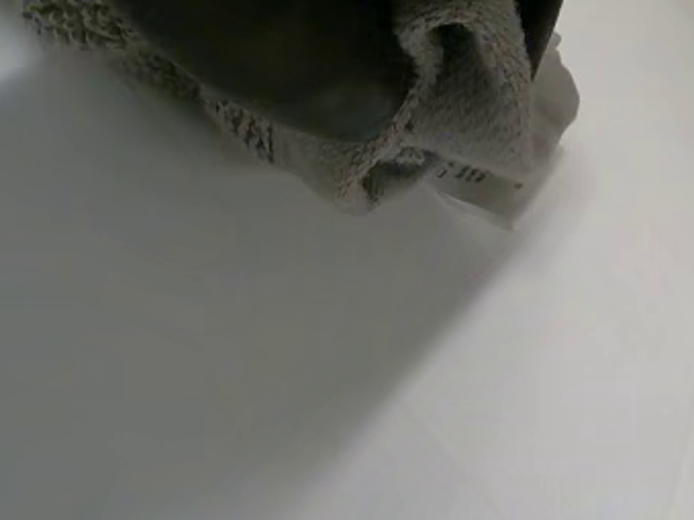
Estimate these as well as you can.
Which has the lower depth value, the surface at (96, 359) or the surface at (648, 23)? The surface at (96, 359).
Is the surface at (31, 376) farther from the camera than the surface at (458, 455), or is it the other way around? The surface at (458, 455).
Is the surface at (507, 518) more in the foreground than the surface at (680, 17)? Yes.
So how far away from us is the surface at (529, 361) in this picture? Approximately 22.0 centimeters.
